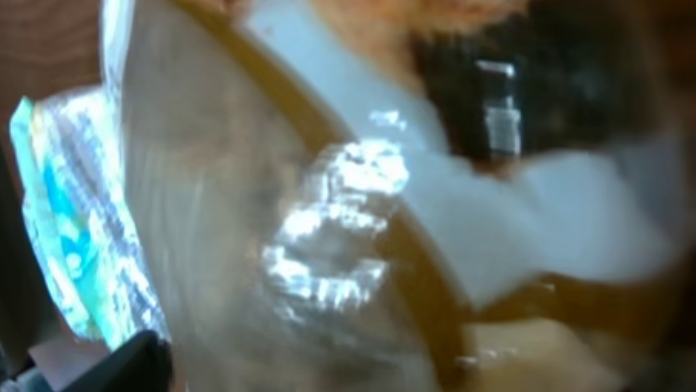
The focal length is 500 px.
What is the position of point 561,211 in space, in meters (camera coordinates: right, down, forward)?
(0.029, 0.002, 0.069)

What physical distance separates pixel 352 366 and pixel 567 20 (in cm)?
6.1

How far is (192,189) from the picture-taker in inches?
3.76

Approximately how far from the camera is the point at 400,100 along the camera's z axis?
2.92 inches

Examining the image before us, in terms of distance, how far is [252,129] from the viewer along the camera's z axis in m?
0.09

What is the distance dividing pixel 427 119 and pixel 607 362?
0.04m

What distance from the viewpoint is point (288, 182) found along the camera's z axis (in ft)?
0.27

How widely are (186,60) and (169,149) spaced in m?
0.02

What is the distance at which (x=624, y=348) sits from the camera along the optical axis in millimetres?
74

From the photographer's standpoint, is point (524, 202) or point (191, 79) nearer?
point (524, 202)

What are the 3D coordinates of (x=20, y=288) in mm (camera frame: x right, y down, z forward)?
(-278, 78, 418)

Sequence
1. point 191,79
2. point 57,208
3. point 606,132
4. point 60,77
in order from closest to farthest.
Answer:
1. point 606,132
2. point 191,79
3. point 57,208
4. point 60,77

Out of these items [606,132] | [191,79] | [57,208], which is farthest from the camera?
[57,208]

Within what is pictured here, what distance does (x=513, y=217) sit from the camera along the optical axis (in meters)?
0.07

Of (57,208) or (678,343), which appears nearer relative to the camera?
(678,343)

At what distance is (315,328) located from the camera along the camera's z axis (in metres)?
0.08

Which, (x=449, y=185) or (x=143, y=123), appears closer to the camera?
(x=449, y=185)

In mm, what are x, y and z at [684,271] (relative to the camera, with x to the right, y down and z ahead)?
(45, 10, 67)

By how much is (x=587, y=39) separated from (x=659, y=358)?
47 mm

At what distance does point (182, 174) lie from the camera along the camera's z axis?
9.7 cm

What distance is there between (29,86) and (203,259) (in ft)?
0.65

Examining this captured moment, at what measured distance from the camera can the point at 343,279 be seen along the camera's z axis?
0.08 meters
